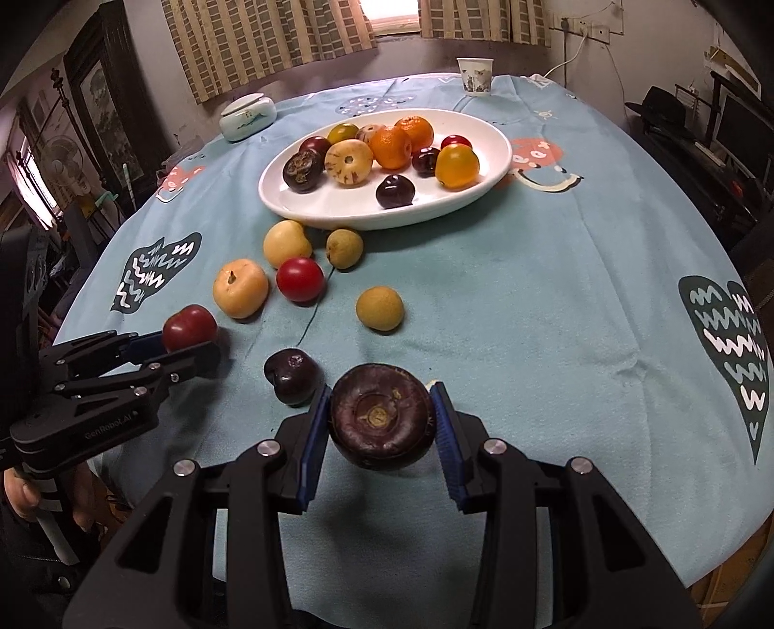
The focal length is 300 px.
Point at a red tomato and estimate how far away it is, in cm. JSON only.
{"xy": [299, 276], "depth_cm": 18.5}
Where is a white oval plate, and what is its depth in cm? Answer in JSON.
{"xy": [332, 206], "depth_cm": 25.7}
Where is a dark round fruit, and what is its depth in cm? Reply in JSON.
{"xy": [382, 413], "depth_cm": 9.9}
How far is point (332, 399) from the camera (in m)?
0.108
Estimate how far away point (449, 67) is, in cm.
84.4
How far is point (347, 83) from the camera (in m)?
0.966
